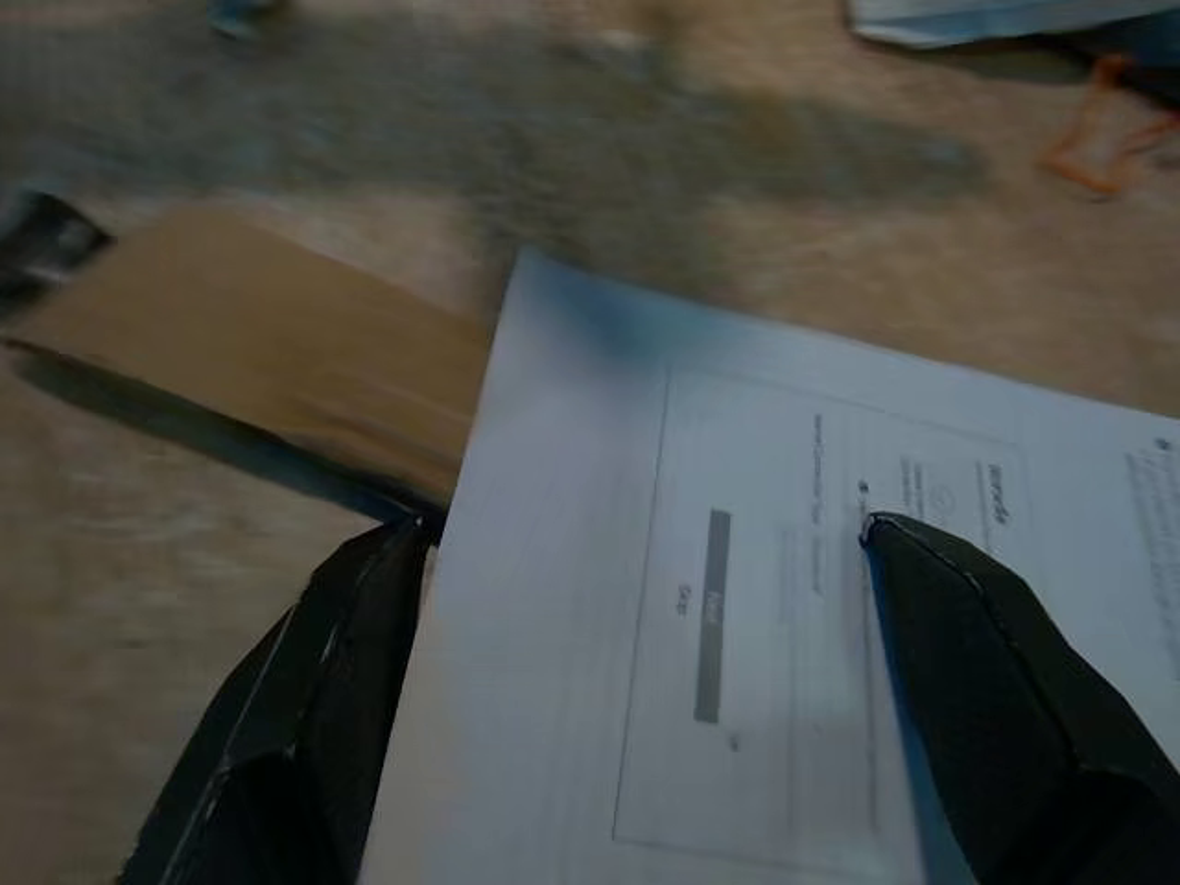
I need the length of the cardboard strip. Roughly 6.6 cm
